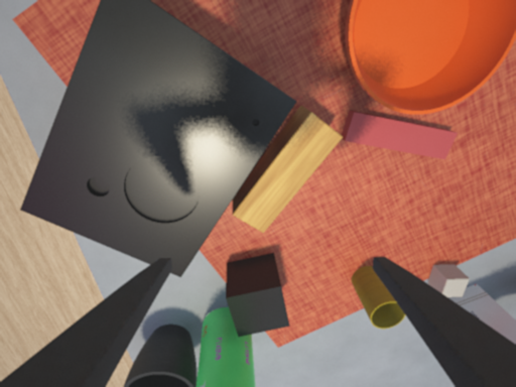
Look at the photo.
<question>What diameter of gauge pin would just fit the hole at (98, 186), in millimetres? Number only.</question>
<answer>15</answer>
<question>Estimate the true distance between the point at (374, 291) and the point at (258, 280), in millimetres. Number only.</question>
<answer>113</answer>
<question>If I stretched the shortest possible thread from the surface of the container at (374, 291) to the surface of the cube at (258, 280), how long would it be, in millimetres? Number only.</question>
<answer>75</answer>
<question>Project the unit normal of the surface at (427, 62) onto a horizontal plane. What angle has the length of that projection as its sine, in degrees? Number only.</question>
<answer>0</answer>
